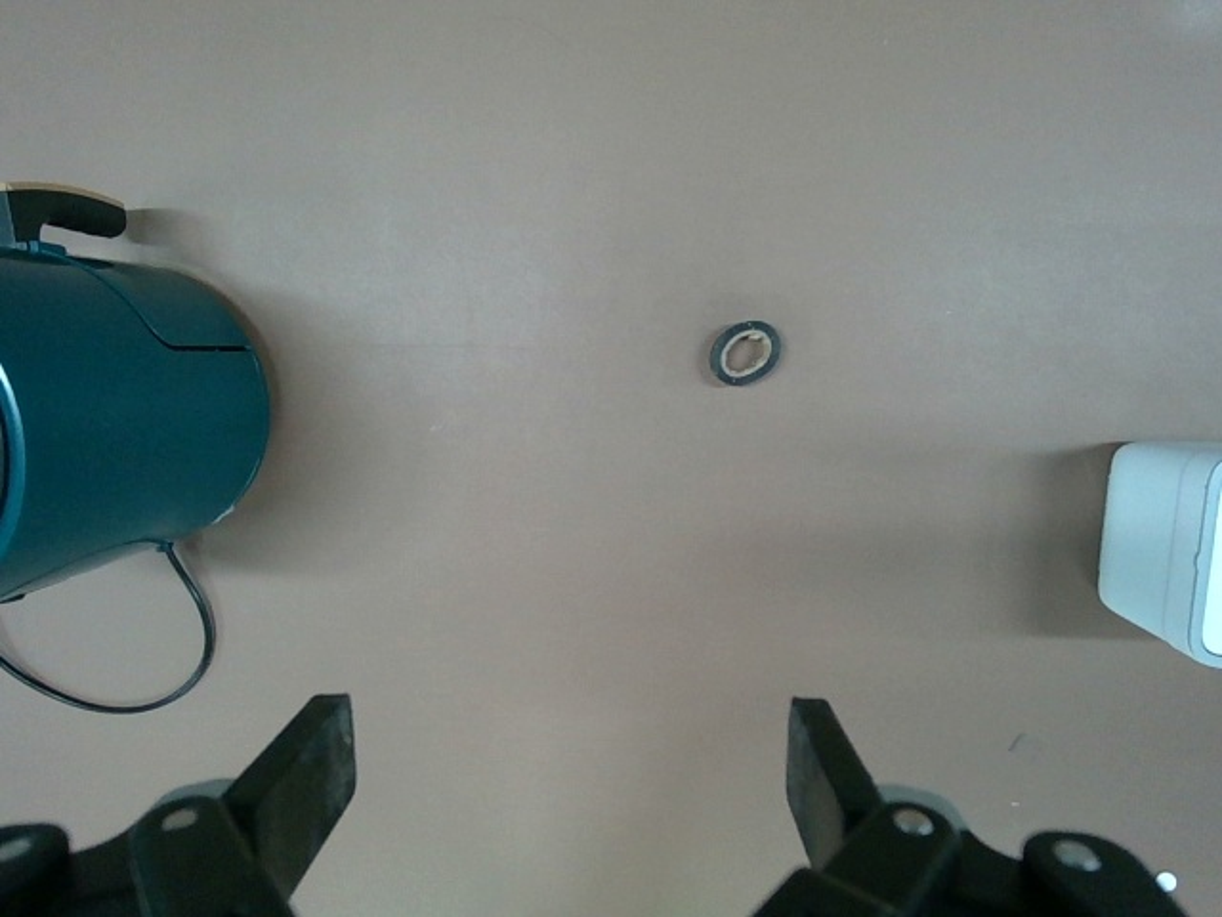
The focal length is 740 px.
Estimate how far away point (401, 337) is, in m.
0.61
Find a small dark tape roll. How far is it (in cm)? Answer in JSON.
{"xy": [757, 333], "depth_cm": 59.7}
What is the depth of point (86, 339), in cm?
43.8
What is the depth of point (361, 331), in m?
0.61
